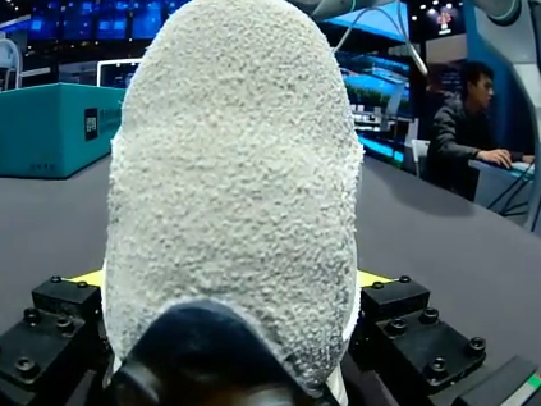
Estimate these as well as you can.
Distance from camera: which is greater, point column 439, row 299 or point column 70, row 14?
point column 70, row 14
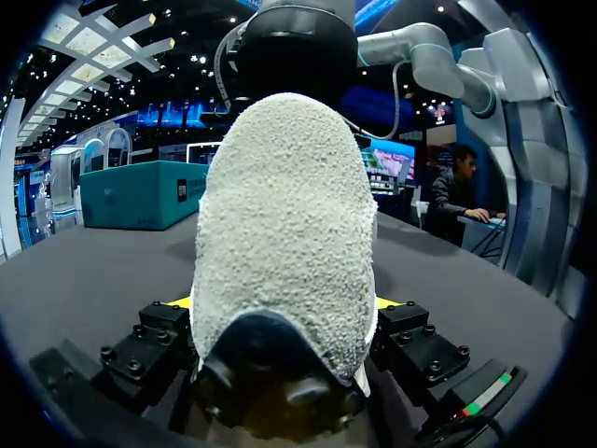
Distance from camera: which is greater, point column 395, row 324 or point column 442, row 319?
point column 442, row 319
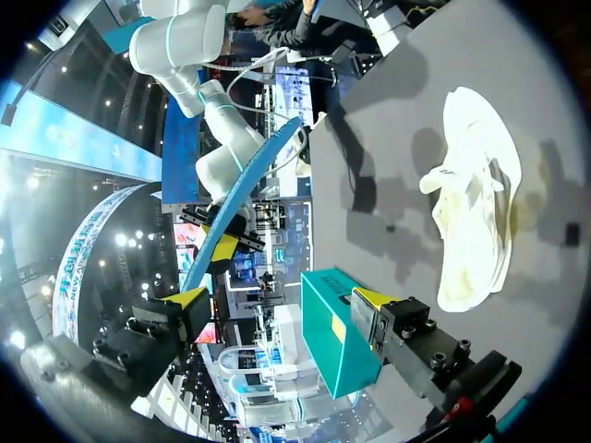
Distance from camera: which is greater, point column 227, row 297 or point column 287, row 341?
point column 227, row 297
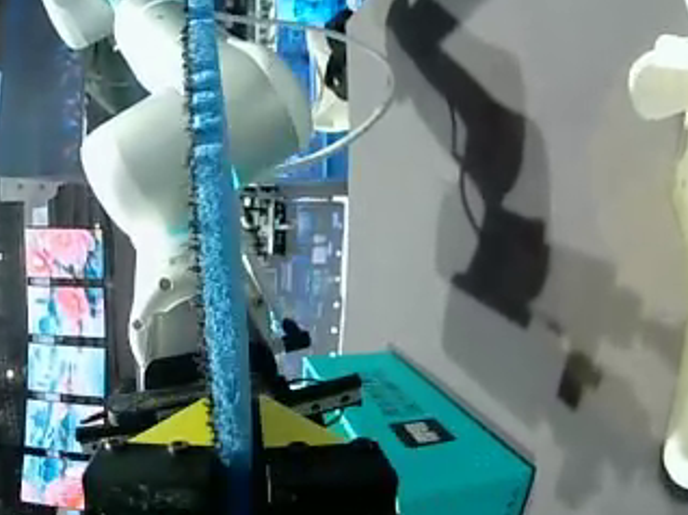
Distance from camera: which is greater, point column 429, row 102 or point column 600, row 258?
point column 429, row 102
